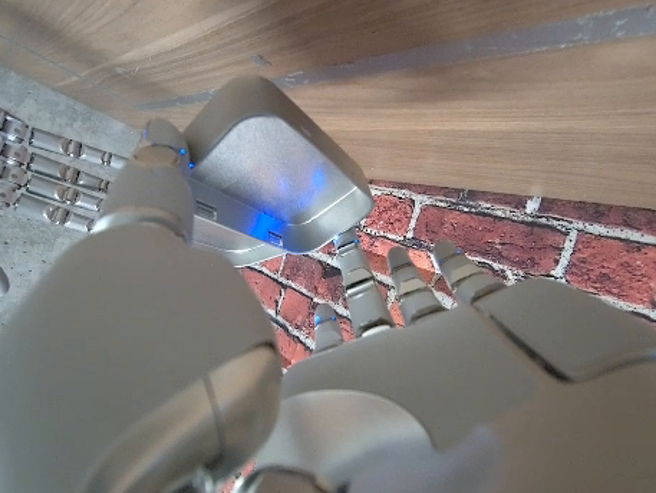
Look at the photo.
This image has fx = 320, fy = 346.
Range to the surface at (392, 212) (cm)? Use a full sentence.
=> By my estimate, the surface at (392, 212) is 51.4 centimetres from the camera.
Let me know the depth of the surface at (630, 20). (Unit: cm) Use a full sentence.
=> The photo places the surface at (630, 20) at a depth of 15.3 centimetres.
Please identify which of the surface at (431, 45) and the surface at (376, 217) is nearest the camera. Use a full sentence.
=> Of the surface at (431, 45) and the surface at (376, 217), the shallower in depth is the surface at (431, 45).
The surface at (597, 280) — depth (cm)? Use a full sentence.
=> The distance from the camera to the surface at (597, 280) is 34.5 centimetres.
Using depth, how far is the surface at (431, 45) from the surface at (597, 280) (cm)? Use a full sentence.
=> The distance from the surface at (431, 45) to the surface at (597, 280) is 30.8 centimetres.
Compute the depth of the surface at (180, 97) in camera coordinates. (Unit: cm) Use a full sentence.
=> The z-distance from the camera to the surface at (180, 97) is 45.5 centimetres.
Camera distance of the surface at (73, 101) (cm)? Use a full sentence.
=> Measured from the camera, the surface at (73, 101) is 69.9 centimetres away.
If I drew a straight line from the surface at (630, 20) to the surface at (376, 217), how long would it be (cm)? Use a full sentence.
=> In the real scene, the surface at (630, 20) and the surface at (376, 217) are separated by 38.6 centimetres, point to point.
